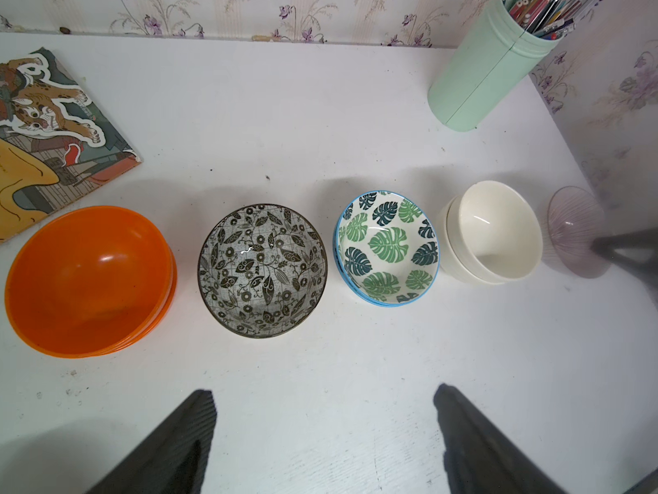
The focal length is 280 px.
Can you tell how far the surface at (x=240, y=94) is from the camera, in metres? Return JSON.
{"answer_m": 0.394}

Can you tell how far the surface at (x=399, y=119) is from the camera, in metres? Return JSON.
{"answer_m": 0.457}

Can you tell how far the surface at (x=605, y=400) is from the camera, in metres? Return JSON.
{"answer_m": 0.394}

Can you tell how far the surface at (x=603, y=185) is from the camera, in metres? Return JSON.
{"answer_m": 0.583}

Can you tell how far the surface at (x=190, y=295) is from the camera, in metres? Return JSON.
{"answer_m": 0.300}

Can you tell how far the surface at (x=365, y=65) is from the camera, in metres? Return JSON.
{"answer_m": 0.475}

